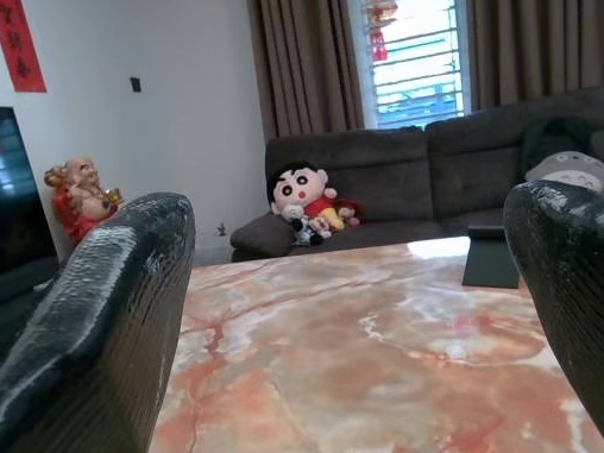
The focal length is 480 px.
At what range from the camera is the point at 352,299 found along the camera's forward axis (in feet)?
2.005

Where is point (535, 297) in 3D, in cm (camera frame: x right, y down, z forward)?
(4.5, 1.4, 9.3)

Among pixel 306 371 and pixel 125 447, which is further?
pixel 306 371

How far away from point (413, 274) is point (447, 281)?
0.059 m

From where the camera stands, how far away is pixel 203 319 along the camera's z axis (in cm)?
62.9

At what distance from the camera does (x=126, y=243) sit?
0.067 m

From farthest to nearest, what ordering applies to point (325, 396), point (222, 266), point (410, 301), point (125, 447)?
point (222, 266), point (410, 301), point (325, 396), point (125, 447)

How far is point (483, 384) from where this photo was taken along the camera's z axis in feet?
1.234

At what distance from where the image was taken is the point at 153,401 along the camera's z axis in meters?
0.074

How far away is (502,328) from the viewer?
0.465m

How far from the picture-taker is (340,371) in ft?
1.424

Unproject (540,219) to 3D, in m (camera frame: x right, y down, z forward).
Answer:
(0.042, -0.001, 0.086)

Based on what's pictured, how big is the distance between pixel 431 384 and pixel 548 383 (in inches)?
3.45

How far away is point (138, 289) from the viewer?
0.211ft

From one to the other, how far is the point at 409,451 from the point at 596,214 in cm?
28.6

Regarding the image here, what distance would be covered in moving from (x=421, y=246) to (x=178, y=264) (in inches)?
29.04

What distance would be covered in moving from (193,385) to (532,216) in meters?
0.424

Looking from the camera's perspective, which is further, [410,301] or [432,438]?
[410,301]

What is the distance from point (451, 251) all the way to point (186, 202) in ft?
2.275

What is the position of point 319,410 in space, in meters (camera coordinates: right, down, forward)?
(0.013, 0.147, 0.378)

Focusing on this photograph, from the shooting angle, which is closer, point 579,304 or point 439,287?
point 579,304

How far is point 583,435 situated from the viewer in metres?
0.302

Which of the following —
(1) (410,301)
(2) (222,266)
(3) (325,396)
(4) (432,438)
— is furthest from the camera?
(2) (222,266)
